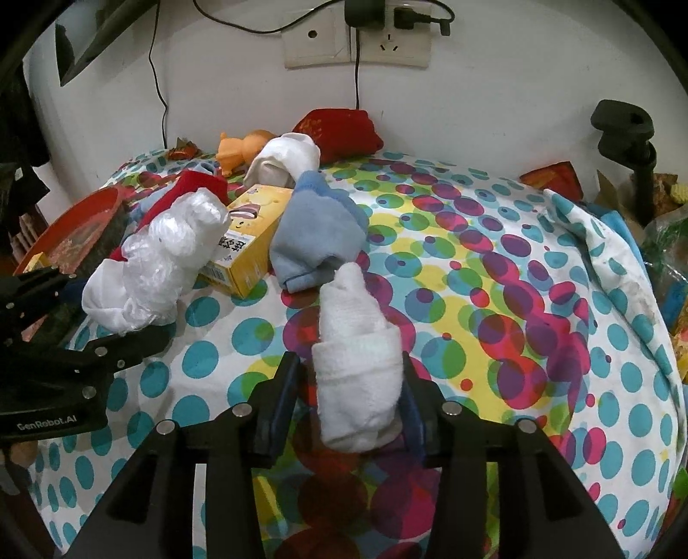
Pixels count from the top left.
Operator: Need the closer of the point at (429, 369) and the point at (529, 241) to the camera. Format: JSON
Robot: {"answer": "point at (429, 369)"}
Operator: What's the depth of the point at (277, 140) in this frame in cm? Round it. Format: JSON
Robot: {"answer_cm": 20}
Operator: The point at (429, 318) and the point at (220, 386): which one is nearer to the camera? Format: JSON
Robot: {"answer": "point at (220, 386)"}
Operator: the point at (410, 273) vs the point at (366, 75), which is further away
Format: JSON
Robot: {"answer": "point at (366, 75)"}
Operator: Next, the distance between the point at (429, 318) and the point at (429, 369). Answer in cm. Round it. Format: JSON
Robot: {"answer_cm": 3}
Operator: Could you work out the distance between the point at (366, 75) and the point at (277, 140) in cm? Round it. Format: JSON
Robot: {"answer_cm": 14}
